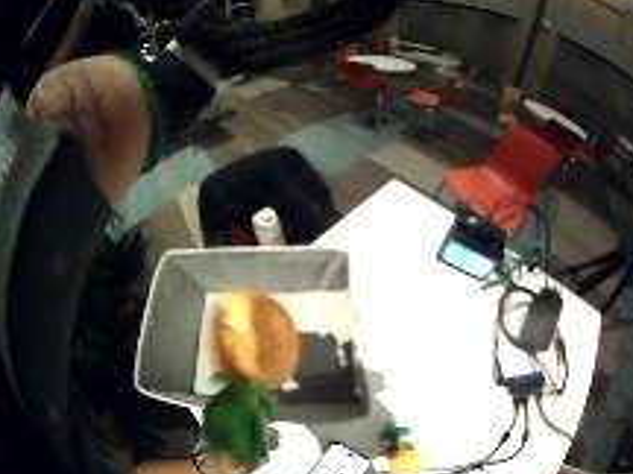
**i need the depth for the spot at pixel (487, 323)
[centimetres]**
40.5

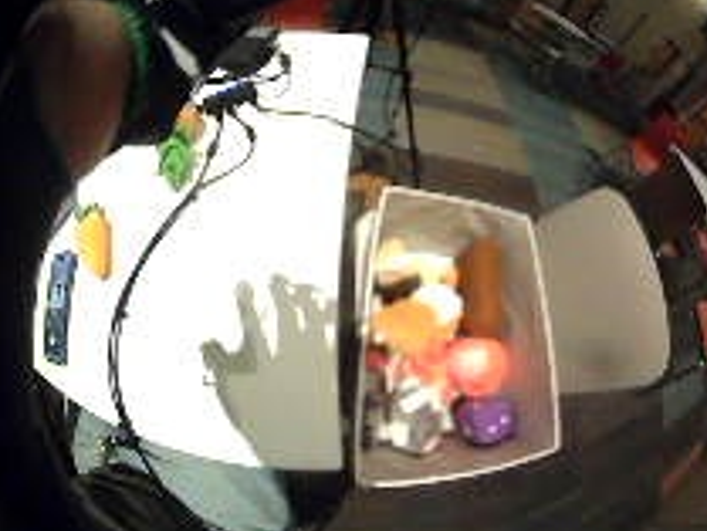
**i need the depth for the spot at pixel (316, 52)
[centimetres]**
45.3

